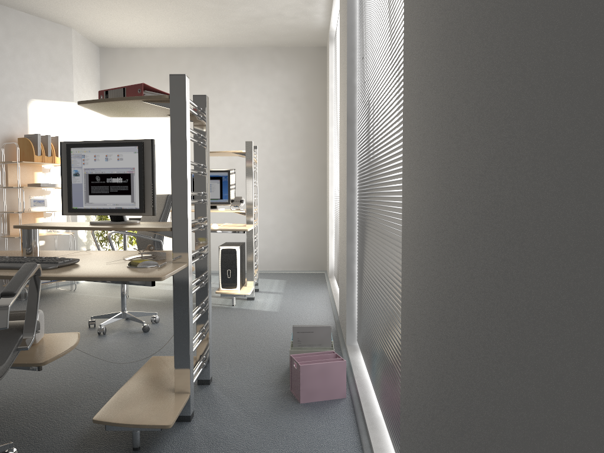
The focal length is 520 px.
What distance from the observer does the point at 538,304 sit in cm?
57

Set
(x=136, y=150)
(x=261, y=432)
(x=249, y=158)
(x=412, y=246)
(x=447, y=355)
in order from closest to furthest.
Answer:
(x=447, y=355) → (x=412, y=246) → (x=261, y=432) → (x=136, y=150) → (x=249, y=158)

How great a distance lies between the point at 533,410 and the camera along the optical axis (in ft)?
1.90

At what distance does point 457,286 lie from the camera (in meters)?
0.87

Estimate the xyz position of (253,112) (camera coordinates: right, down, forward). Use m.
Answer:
(-0.64, -1.50, 6.93)

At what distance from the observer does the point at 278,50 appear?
271 inches

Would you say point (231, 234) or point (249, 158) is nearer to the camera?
point (249, 158)

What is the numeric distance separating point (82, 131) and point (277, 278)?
299cm

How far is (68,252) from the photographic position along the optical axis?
277cm

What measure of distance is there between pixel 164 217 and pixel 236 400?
1.84 meters

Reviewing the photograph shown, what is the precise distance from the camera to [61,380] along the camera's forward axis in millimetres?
2928

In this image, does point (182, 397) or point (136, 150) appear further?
point (136, 150)

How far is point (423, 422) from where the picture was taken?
3.71ft

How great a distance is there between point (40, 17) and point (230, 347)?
448cm

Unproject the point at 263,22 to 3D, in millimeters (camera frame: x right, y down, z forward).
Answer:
(-437, -2306, 5919)

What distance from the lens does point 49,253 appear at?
8.91ft

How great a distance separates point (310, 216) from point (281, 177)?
2.12 feet

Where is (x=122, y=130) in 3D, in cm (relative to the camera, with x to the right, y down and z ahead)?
(-239, -128, 696)

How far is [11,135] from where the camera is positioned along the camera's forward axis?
548cm

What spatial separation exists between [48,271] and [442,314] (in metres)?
1.69

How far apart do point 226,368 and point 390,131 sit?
6.00 ft

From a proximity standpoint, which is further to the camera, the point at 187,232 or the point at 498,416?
the point at 187,232

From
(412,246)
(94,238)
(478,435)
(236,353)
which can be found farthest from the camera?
(94,238)
